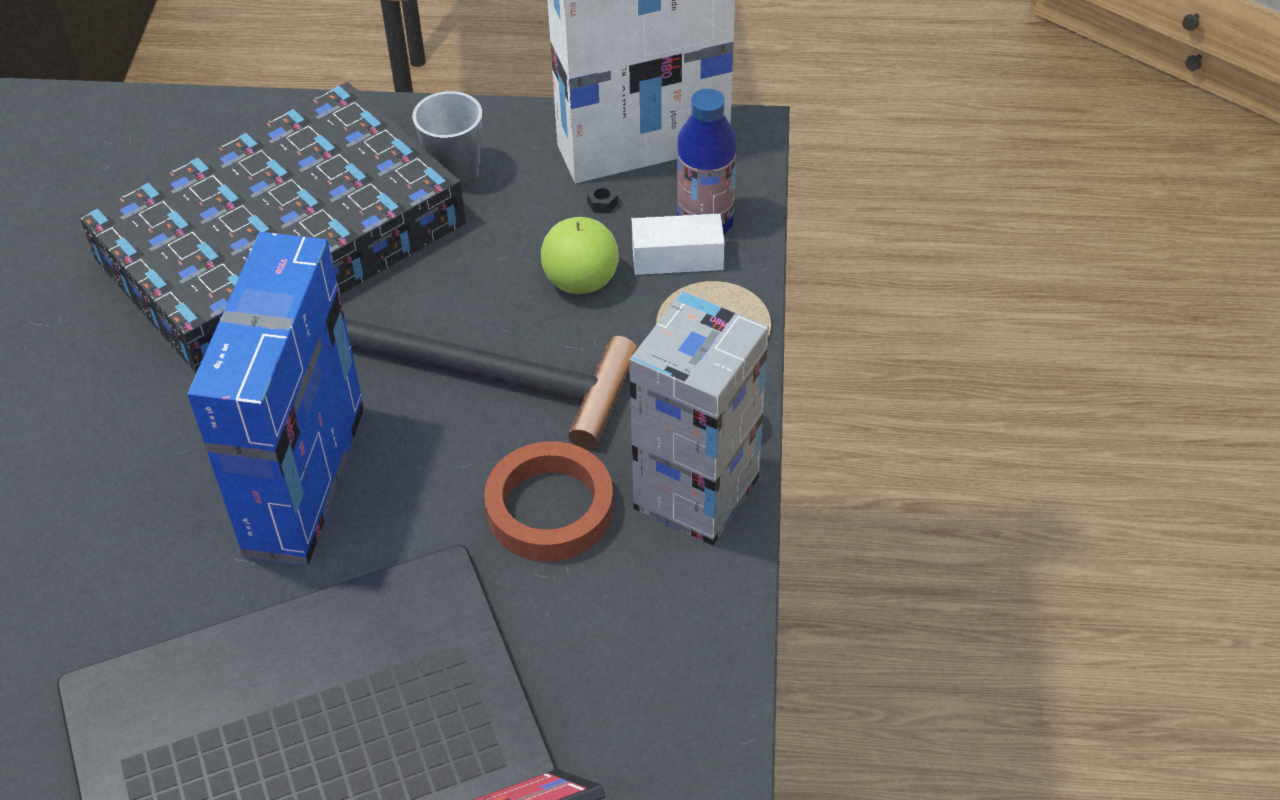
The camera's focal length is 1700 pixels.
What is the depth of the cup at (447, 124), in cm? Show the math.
Physical span ≈ 7.8 cm
Edge pixels: (447, 92), (447, 169)
Span in the image = 169 - 92 = 77 px
Depth = focal length * physical span / span in the image = 1700 * 7.8 / 77 = 172.2 cm
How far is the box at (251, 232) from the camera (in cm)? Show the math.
Physical span ≈ 30.2 cm
Edge pixels: (130, 299), (417, 143)
Span in the image = sqrt((417 - 130)^2 + (299 - 143)^2) = 327 px
Depth = focal length * physical span / span in the image = 1700 * 30.2 / 327 = 157.0 cm
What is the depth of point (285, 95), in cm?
175.2
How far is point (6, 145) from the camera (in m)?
1.709
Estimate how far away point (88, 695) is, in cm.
129.2
